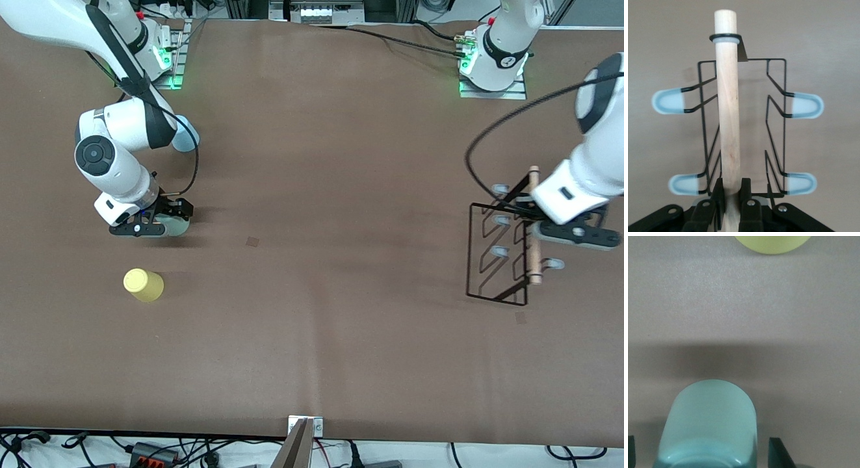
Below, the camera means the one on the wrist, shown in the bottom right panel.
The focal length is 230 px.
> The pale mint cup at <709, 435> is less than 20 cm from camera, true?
yes
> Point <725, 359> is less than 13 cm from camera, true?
no
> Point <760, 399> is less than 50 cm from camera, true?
yes
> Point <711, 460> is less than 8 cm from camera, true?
no
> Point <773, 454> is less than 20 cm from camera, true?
yes
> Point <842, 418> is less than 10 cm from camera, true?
no
